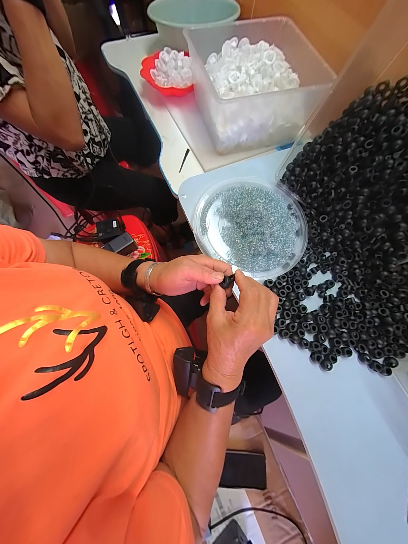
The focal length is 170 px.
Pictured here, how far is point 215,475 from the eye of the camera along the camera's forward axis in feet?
0.742

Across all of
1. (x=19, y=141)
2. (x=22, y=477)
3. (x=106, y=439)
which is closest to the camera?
(x=22, y=477)

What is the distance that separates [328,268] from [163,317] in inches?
13.64

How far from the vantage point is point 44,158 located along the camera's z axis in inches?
20.34

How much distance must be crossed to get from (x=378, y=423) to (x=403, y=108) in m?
0.536

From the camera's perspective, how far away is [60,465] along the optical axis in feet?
0.387

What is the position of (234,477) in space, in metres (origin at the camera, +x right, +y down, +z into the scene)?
(0.077, 0.524, 0.443)

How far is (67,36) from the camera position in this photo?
570 millimetres

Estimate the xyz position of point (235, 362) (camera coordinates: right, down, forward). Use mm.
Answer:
(41, 114, 221)

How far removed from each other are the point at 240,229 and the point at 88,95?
732mm

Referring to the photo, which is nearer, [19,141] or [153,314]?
[153,314]

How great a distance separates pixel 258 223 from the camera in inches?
13.45

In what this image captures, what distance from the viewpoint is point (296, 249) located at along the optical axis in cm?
36.2

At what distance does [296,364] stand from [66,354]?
341 mm

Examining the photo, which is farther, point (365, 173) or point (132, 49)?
point (132, 49)

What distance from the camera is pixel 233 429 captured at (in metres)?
0.478

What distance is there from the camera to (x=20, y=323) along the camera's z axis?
153mm

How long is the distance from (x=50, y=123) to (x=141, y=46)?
747mm

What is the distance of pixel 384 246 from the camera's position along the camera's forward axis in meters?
0.329

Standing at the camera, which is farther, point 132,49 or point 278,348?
point 132,49

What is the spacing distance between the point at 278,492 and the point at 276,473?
0.037m

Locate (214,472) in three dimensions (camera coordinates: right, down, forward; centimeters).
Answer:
(1.4, 26.0, 22.6)

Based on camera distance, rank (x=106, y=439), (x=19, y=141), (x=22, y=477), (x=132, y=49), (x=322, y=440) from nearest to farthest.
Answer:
(x=22, y=477)
(x=106, y=439)
(x=322, y=440)
(x=19, y=141)
(x=132, y=49)
